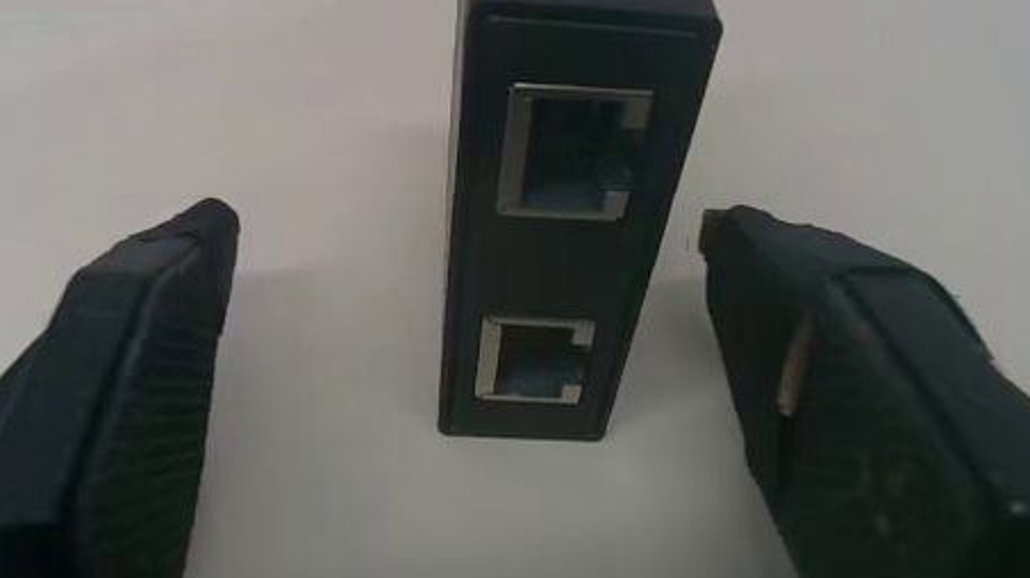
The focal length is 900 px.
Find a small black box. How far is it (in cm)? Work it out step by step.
Location: (587, 14)
Edge pixels: (454, 114), (693, 129)
Span in pixels = sqrt((693 - 454)**2 + (129 - 114)**2) = 239 px
True span ~ 2.1 cm
Depth = focal length * true span / span in pixels = 900 * 2.1 / 239 = 7.9 cm
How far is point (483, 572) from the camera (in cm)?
8.9
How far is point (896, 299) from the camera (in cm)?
7.0
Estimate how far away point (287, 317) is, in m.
0.113
